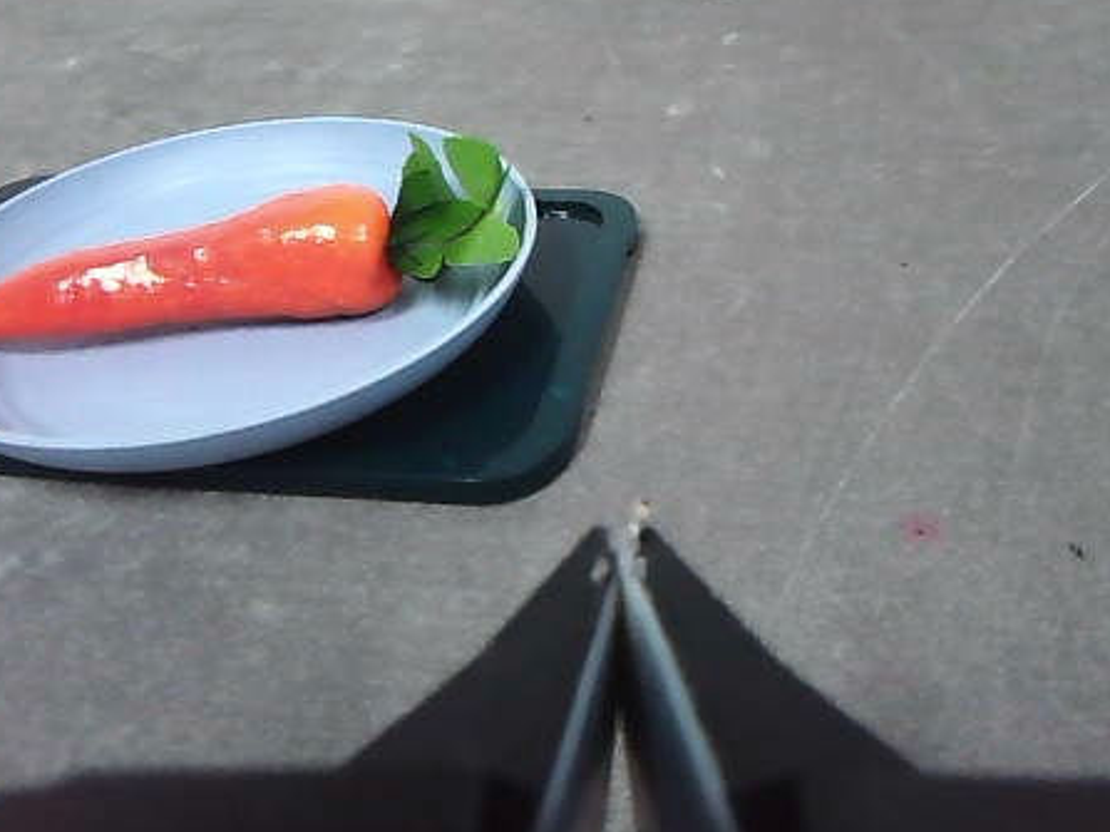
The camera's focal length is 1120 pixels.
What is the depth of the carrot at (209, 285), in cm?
34.5
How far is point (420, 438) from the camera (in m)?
0.314
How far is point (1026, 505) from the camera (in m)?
0.286
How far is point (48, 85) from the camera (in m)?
0.566
